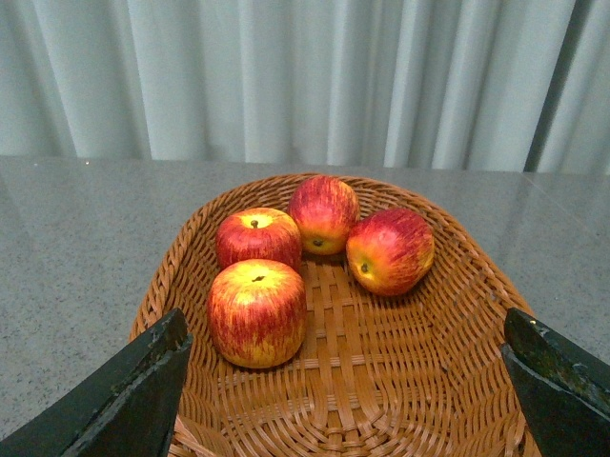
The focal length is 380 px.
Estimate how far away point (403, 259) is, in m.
0.291
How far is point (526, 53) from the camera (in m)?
0.566
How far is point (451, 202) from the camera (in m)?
0.534
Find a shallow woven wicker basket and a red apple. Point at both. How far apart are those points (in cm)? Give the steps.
Shallow woven wicker basket: at (391, 376), depth ≈ 25.6 cm
Red apple: at (322, 207), depth ≈ 34.2 cm
Gap in the image plane ≈ 12.8 cm
Depth gap = 34.2 - 25.6 = 8.6 cm
Distance = √(gap in the image plane² + depth gap²) = √(12.8² + 8.6²) = 15.4 cm
